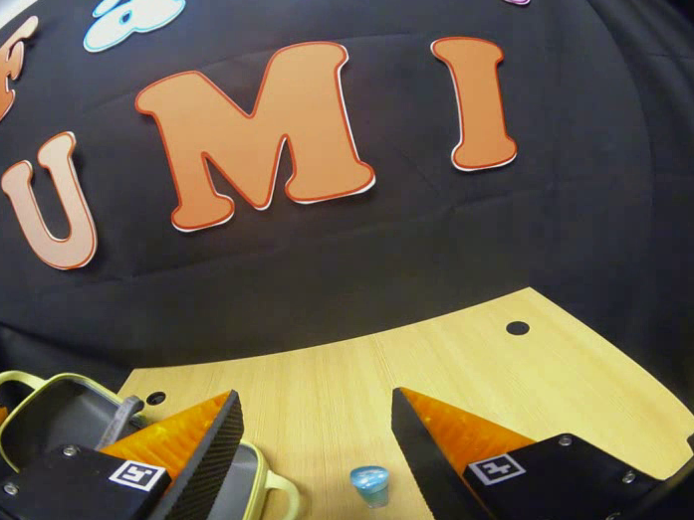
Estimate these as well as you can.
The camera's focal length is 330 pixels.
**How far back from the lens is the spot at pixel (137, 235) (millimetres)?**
486

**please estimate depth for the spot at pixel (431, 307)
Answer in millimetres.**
687

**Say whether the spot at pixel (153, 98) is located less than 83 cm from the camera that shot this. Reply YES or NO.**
YES

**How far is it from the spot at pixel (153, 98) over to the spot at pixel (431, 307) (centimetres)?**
71.4

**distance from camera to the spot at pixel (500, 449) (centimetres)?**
8.3

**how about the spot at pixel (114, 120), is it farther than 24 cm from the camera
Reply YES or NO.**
YES

